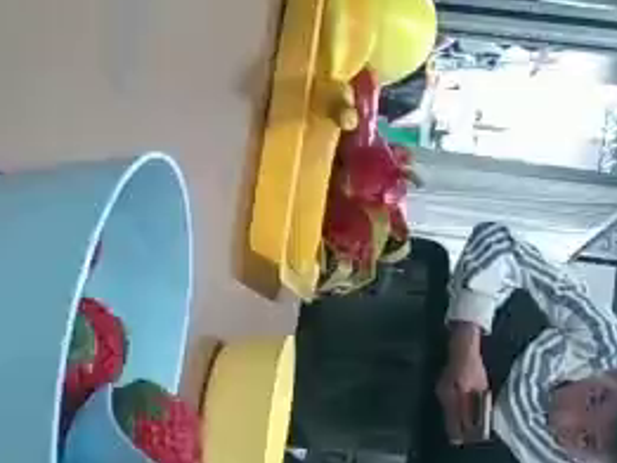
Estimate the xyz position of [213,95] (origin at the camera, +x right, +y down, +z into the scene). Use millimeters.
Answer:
(-53, -76, 523)

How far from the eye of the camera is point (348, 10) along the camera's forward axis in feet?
2.33

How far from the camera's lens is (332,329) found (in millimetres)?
1705

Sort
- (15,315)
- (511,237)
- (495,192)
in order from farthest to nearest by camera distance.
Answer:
(495,192) → (511,237) → (15,315)

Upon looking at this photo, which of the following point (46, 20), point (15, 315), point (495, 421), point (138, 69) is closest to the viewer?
point (15, 315)

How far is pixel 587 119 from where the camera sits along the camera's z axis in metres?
6.97

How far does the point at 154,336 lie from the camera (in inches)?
12.39

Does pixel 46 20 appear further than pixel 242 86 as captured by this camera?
No

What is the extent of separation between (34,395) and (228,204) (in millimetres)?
404

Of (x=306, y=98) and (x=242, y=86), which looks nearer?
(x=242, y=86)

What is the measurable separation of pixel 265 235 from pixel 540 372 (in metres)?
1.00

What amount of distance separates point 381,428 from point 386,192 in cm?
90.2

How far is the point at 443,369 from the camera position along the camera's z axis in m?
1.57

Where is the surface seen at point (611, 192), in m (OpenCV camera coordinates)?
(2.220, -0.278, 6.800)

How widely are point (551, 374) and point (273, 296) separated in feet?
2.85

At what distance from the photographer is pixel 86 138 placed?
0.34m

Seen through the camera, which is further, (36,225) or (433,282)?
(433,282)

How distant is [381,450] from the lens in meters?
1.60

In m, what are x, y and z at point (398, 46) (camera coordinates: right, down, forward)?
(0.075, -0.154, 0.783)

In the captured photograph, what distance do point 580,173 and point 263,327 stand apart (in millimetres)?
6315

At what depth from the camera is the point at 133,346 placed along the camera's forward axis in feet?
1.03

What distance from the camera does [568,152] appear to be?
7.01m

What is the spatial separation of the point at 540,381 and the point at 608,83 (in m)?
5.76
